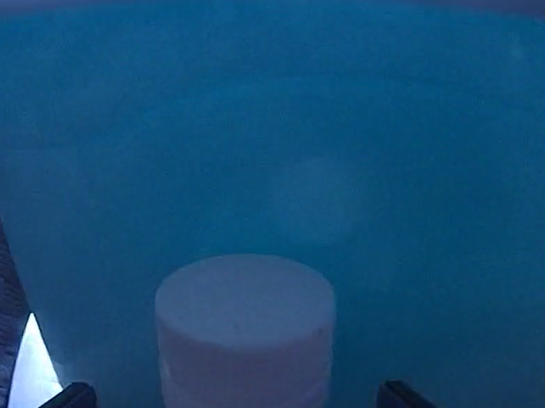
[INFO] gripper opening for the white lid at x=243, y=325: 42 millimetres.
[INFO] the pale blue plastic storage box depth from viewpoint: 125 millimetres.
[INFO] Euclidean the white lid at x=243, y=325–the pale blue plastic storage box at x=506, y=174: 81 millimetres.
